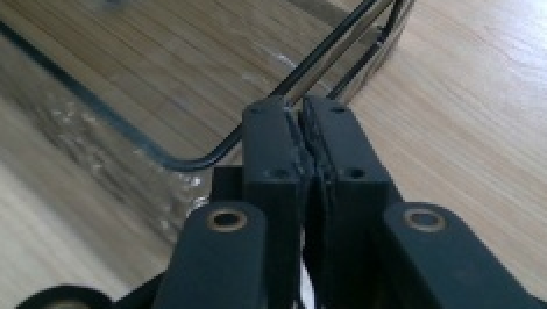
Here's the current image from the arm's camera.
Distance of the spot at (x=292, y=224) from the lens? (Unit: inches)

I'd say 3.0 in.

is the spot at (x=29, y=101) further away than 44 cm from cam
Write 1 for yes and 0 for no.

0

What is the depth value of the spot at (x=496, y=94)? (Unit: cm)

Estimated at 24.3 cm.

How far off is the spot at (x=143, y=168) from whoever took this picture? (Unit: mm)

The camera is 139 mm from the spot at (x=143, y=168).

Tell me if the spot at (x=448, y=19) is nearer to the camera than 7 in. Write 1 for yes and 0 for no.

0

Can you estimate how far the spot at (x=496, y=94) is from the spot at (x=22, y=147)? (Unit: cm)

Around 21.6 cm, point to point.

